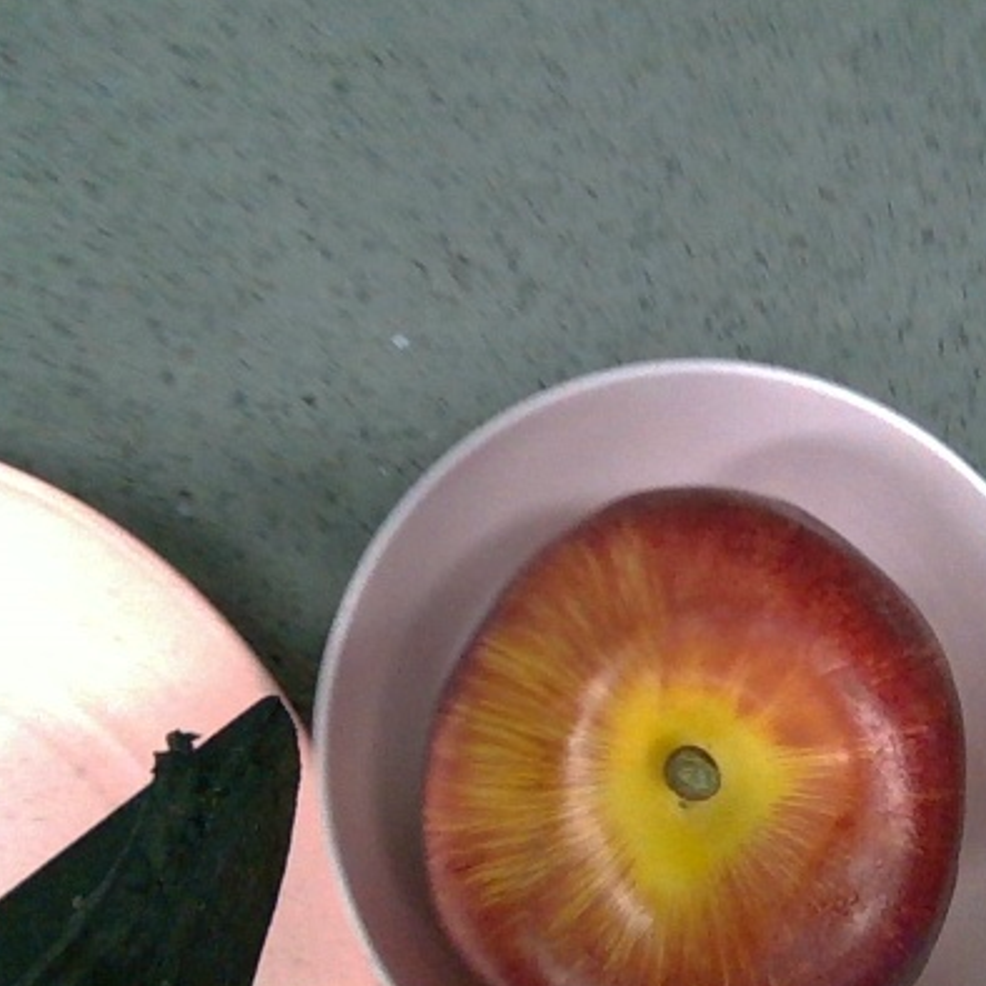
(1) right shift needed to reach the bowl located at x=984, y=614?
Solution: yes
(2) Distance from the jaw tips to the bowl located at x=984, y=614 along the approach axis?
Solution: about 0.056 metres
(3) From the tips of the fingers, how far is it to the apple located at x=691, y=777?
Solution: about 0.021 metres
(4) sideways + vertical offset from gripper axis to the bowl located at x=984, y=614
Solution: right 0.051 metres, down 0.022 metres
